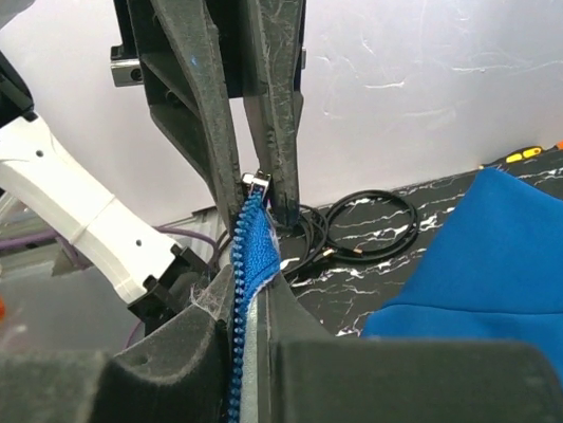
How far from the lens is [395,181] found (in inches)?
31.10

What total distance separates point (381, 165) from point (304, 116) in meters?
0.159

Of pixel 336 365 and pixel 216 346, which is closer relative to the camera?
pixel 336 365

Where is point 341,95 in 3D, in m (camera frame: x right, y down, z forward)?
(0.091, -0.175, 0.700)

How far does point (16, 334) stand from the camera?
2.202ft

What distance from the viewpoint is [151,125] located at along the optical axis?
2.334 ft

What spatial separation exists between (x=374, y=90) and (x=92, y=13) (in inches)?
16.26

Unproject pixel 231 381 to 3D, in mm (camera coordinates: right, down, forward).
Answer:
(-11, 36, 97)

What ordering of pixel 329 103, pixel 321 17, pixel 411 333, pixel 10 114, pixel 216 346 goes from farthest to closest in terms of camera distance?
pixel 329 103 > pixel 321 17 > pixel 411 333 > pixel 10 114 > pixel 216 346

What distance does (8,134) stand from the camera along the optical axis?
395 millimetres

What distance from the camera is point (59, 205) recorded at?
0.409m

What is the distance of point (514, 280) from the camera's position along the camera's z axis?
43.2 cm

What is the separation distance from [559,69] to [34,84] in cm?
77.9

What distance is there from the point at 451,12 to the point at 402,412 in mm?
708

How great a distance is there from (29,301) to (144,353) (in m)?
0.775

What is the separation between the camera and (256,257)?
123mm

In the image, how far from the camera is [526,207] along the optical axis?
47.6cm

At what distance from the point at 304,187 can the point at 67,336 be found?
43.6 cm

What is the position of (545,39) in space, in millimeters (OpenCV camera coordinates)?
(378, -246, 662)

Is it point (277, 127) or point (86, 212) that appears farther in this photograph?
point (86, 212)

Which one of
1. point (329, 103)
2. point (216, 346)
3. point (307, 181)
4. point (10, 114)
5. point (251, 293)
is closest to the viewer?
point (216, 346)

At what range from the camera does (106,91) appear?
678 millimetres

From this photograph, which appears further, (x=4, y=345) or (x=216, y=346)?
(x=4, y=345)
